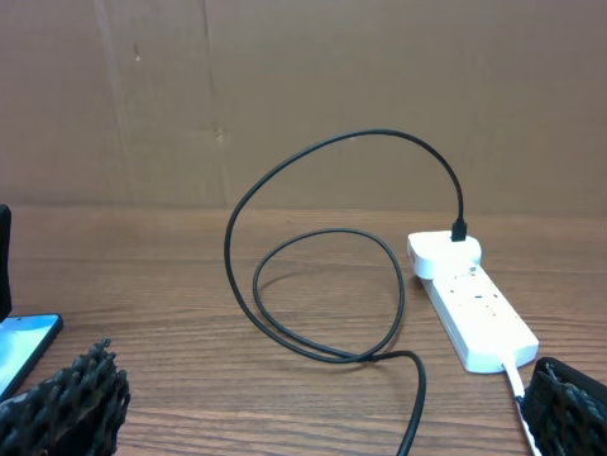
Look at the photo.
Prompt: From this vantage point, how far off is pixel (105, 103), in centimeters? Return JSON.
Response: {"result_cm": 59.7}

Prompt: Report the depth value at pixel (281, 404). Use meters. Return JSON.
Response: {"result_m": 0.309}

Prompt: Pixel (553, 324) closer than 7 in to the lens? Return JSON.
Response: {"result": false}

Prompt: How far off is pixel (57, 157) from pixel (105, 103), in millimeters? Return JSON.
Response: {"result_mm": 124}

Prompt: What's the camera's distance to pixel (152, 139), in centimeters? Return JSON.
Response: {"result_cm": 61.5}

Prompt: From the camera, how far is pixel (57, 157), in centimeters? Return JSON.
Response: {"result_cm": 64.3}

